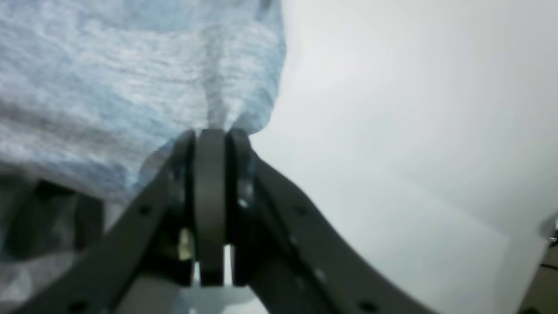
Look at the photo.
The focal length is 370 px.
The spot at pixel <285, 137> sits 205 mm from the camera.
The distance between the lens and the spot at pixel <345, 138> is 222 mm.
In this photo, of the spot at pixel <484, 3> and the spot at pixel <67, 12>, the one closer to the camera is the spot at pixel <67, 12>.
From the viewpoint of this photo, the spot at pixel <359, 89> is 219 mm away.
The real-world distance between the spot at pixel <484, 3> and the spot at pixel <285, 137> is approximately 156 mm.
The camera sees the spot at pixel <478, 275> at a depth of 307 mm.
